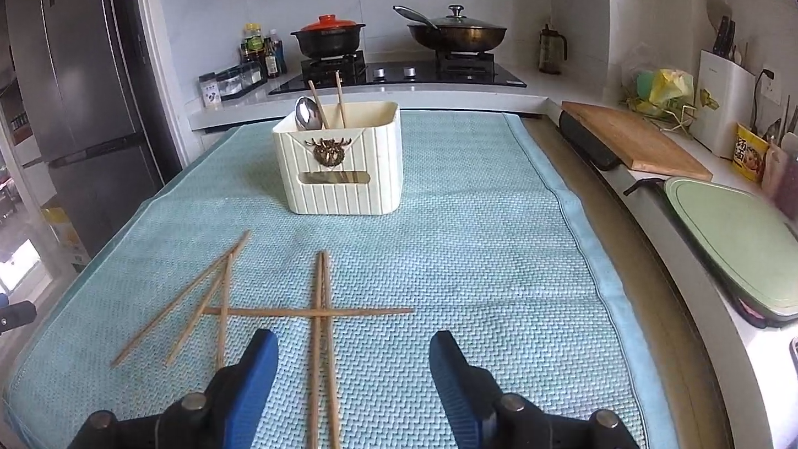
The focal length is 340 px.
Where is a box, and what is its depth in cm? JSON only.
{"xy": [334, 171], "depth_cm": 43.0}
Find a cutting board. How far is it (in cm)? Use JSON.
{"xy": [634, 139], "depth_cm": 42.5}
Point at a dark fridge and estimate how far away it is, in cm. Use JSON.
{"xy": [89, 92], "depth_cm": 84.7}
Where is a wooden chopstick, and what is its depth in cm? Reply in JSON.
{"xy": [245, 236], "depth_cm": 45.8}
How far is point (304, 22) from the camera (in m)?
1.20
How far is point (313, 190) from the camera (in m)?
0.46
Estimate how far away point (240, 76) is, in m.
1.03
